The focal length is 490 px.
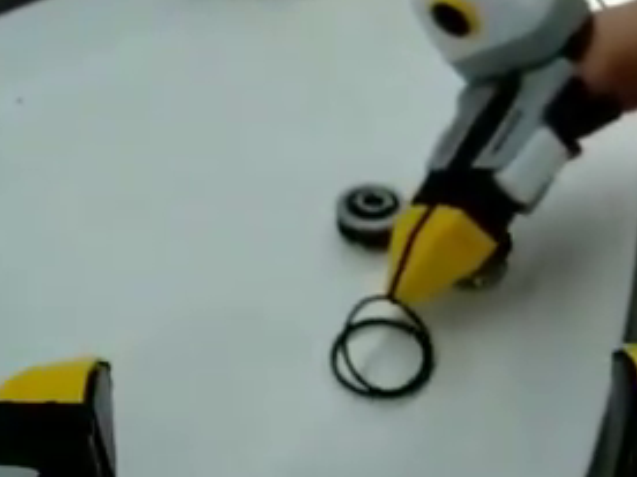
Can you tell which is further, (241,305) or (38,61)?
(38,61)

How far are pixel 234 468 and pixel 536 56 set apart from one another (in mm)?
228

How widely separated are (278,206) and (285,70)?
22.4 centimetres

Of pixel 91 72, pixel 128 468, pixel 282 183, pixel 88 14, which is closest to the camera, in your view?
pixel 128 468

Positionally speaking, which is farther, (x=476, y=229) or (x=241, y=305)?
(x=241, y=305)

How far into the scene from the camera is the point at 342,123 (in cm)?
38.7

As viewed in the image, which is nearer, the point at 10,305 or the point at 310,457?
the point at 310,457

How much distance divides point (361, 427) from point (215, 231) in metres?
0.153

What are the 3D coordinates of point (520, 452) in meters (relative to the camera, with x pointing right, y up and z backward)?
(0.080, -0.093, -0.179)

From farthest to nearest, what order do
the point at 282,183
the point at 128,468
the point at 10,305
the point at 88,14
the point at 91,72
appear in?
the point at 88,14, the point at 91,72, the point at 282,183, the point at 10,305, the point at 128,468

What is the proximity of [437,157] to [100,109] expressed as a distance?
342 millimetres

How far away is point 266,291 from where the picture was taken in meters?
0.259

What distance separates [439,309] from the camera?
0.241 meters

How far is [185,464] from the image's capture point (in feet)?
0.612

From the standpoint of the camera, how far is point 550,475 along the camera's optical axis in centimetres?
16.8

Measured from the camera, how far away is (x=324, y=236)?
0.289 m

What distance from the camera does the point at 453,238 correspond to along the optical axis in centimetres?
20.2

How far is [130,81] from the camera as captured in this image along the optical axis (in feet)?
1.581

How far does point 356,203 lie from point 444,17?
4.52 inches

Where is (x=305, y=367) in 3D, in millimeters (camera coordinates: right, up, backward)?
(-6, -60, -222)

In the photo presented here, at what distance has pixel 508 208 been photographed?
204 mm

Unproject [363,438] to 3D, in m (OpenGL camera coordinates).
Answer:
(0.017, -0.085, -0.193)

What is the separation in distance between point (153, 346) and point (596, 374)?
21.2 cm
